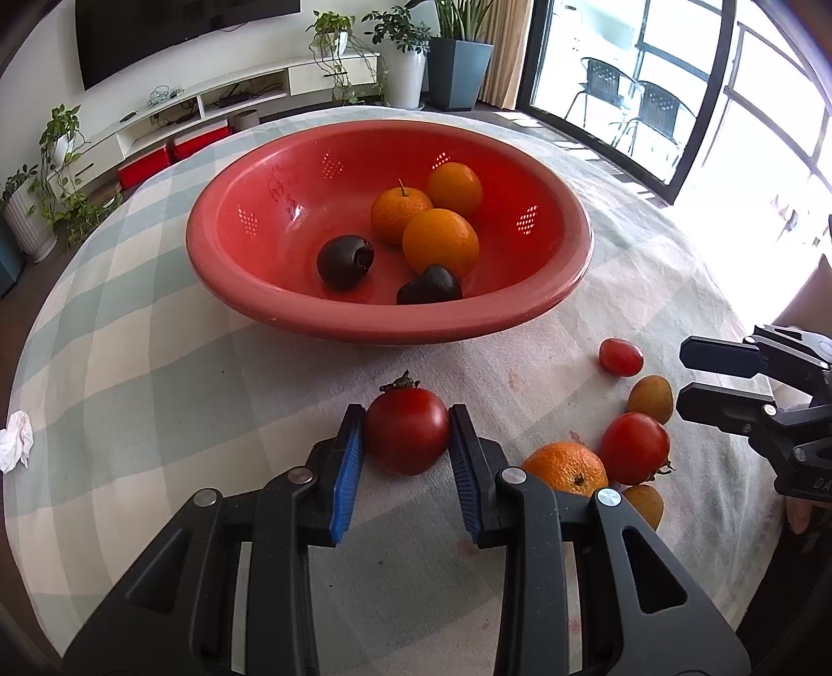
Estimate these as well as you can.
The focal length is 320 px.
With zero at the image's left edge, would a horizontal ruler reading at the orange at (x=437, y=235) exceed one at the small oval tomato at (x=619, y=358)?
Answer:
no
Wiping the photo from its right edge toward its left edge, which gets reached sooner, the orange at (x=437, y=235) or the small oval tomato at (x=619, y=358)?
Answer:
the small oval tomato
